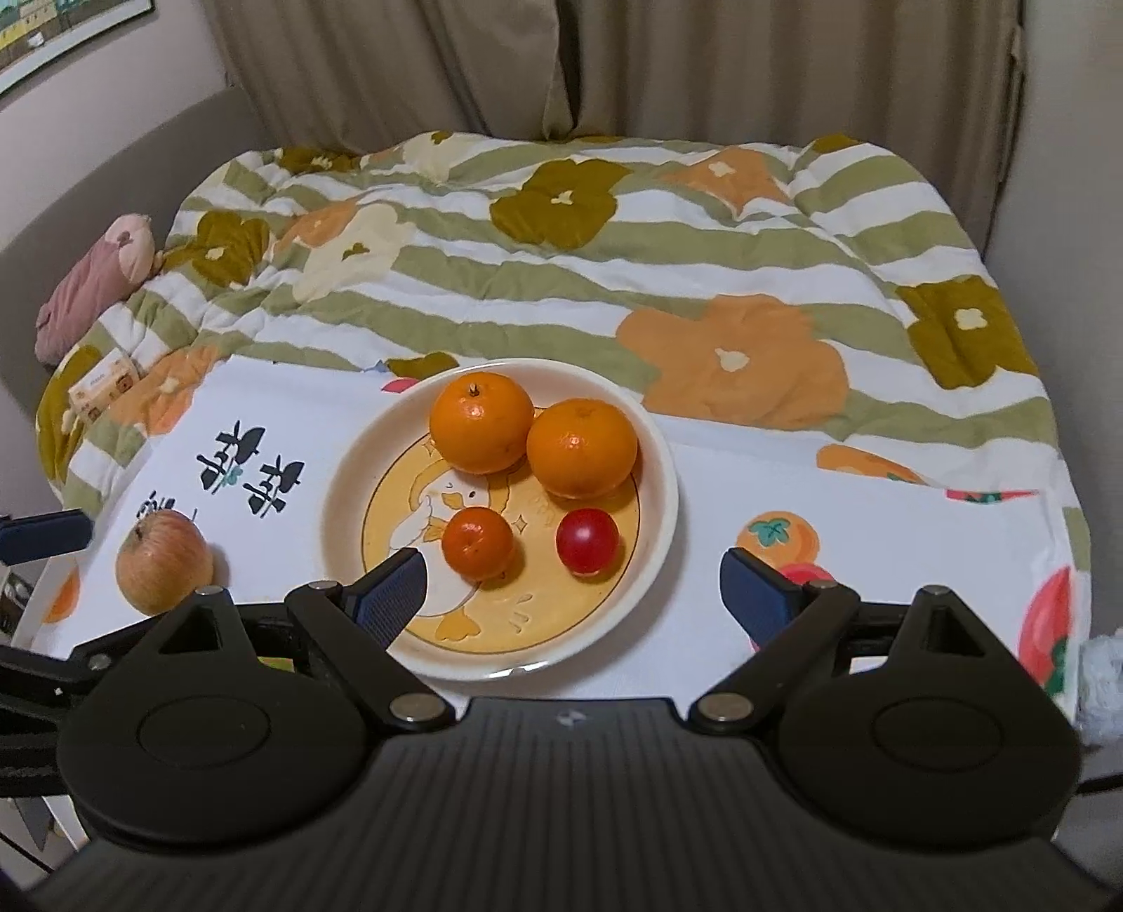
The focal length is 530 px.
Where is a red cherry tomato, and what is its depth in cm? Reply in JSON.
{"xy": [588, 542], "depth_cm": 24.8}
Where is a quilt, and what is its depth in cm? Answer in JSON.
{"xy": [632, 232], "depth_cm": 73.6}
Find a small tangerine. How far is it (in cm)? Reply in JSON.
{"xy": [478, 542], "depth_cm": 24.8}
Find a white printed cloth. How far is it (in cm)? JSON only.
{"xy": [878, 520], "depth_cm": 25.9}
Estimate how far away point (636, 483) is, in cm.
28.5
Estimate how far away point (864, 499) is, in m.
0.269
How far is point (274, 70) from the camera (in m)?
1.122
